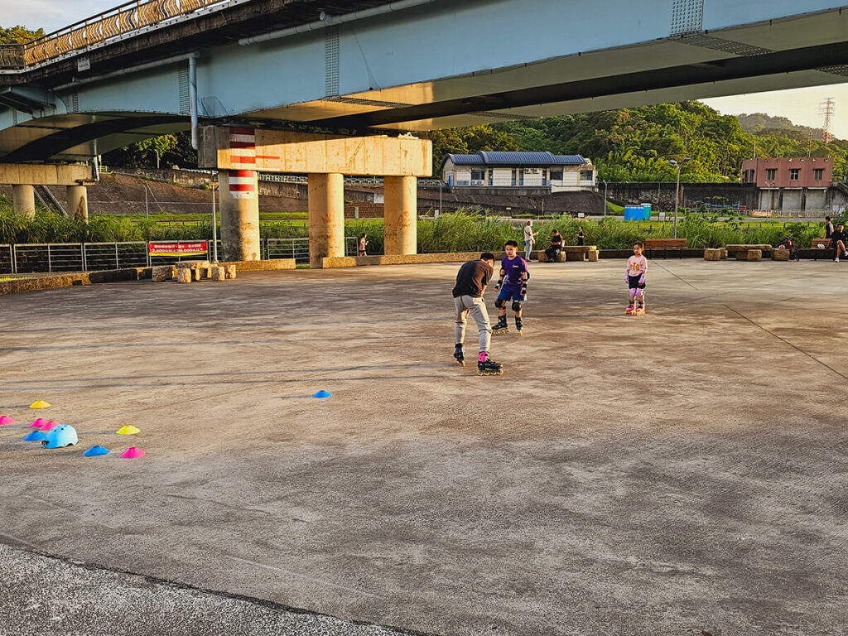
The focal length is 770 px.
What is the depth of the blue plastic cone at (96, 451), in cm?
718.0
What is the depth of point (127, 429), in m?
7.86
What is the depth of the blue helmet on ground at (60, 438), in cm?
743.0
